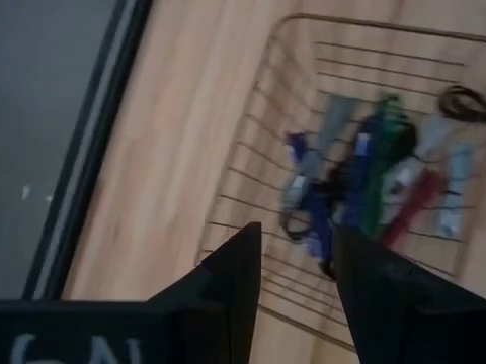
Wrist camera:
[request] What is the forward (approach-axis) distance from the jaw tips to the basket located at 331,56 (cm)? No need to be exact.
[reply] 38 cm in the pointing direction.
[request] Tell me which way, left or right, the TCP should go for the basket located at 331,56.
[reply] Confirmed: right.
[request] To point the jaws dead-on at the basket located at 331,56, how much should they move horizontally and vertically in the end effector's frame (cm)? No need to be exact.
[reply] Move 7 cm right and 7 cm up.
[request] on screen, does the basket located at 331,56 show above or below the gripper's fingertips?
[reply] In the picture, the basket located at 331,56 is above the gripper's fingertips.
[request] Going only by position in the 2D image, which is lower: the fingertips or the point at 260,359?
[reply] In the 2D image, the point at 260,359 appears lower than the fingertips.
